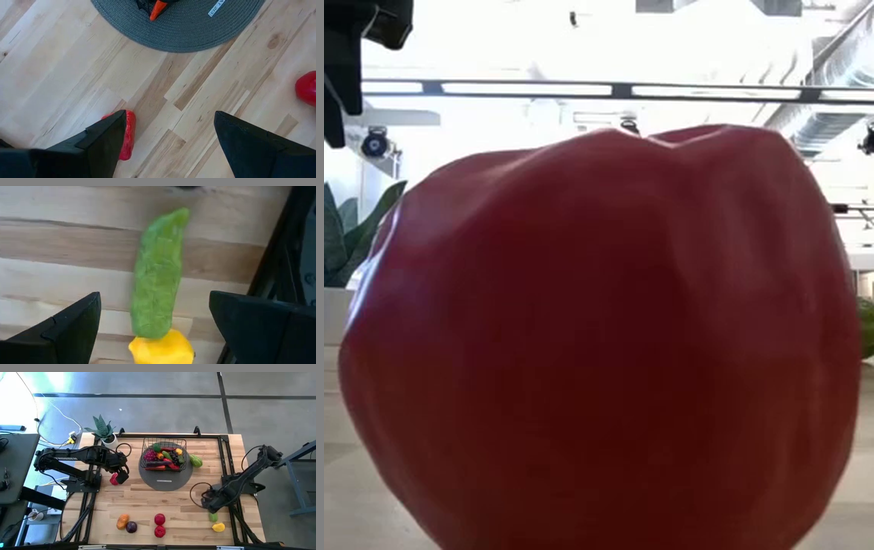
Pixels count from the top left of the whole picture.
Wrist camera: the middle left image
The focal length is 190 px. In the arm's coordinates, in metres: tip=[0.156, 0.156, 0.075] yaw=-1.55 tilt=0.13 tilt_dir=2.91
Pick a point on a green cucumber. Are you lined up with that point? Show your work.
Green cucumber: pixel (158, 275)
Where the gripper would land: (152, 260)
Offset right in the image ~ 0.005 m
Offset up in the image ~ -0.012 m
Image right, in the arm's axes = (cos(yaw), sin(yaw)) = (cos(-1.55), sin(-1.55)) = (0.021, -1.000)
Image up, in the arm's axes = (-sin(yaw), cos(yaw)) = (1.000, 0.021)
Move = offset right * image right + offset up * image up = 0.005 * (0.021, -1.000) + (-0.012) * (1.000, 0.021) = (-0.012, -0.005) m
Target = tip + move = (0.156, 0.156) + (-0.012, -0.005) = (0.144, 0.151) m
Distance to move = sqrt((-0.012)**2 + (-0.005)**2) = 0.013 m
Lined up (within 0.02 m)? 0.013 < 0.02, so yes
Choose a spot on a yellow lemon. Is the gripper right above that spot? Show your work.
Yellow lemon: pixel (161, 350)
Where the gripper would land: (152, 260)
Offset right in the image ~ 0.013 m
Offset up in the image ~ -0.101 m
Image right, in the arm's axes = (cos(yaw), sin(yaw)) = (cos(-1.55), sin(-1.55)) = (0.021, -1.000)
Image up, in the arm's axes = (-sin(yaw), cos(yaw)) = (1.000, 0.021)
Move = offset right * image right + offset up * image up = 0.013 * (0.021, -1.000) + (-0.101) * (1.000, 0.021) = (-0.101, -0.015) m
Target = tip + move = (0.156, 0.156) + (-0.101, -0.015) = (0.055, 0.141) m
Distance to move = sqrt((-0.101)**2 + (-0.015)**2) = 0.102 m
Lined up (within 0.02 m)? 0.102 >= 0.02, so no
